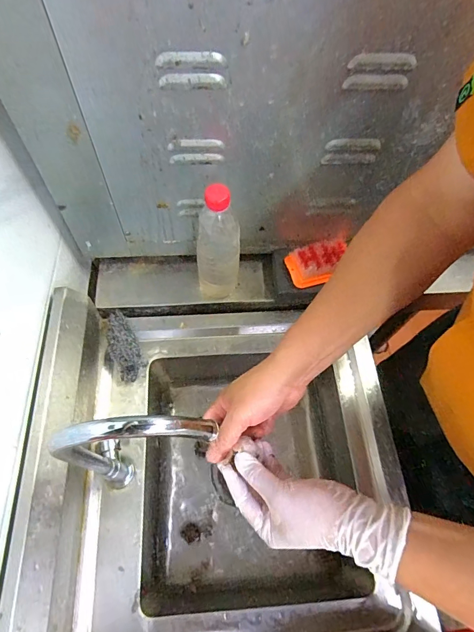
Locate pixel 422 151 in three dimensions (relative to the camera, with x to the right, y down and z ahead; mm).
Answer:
(248, -220, 500)

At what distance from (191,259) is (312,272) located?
226 mm

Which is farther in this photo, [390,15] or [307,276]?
[307,276]

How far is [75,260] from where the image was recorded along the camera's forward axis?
665 mm

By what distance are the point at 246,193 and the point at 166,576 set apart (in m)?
0.625

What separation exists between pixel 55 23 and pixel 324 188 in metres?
0.366

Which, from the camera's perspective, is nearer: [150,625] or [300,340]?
[300,340]

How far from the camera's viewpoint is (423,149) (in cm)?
49.8

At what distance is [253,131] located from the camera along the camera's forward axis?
1.504 feet

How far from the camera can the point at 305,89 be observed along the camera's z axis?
41.6cm

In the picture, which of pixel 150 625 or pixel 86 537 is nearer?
pixel 150 625

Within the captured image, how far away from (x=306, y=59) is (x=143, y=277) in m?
0.425

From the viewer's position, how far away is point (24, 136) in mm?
440

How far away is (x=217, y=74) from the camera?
0.394 meters

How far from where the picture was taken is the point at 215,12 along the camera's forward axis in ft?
1.135

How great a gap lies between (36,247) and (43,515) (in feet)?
1.144

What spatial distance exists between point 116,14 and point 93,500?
58.0cm

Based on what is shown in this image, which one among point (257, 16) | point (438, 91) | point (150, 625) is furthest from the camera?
point (150, 625)

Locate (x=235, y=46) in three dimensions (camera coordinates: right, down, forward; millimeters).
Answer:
(-2, -269, 374)

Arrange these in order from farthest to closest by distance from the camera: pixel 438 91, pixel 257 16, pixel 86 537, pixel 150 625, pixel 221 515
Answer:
pixel 221 515
pixel 86 537
pixel 150 625
pixel 438 91
pixel 257 16

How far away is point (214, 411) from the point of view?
1.510ft

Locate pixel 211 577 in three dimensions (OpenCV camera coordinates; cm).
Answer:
(-4.2, 42.9, 61.6)

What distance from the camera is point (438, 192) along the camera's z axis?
36.7 centimetres
